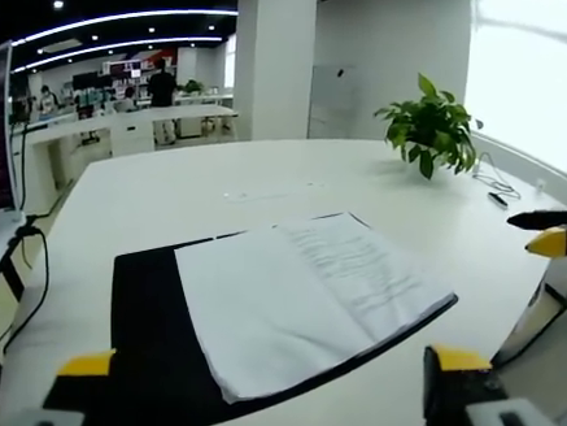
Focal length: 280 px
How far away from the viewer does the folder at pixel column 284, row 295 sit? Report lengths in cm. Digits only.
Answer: 35.8
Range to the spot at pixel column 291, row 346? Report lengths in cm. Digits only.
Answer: 28.5
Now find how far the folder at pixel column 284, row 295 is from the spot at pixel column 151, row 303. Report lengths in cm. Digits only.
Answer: 18.6
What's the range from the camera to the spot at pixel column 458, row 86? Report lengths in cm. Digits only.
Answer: 202.1
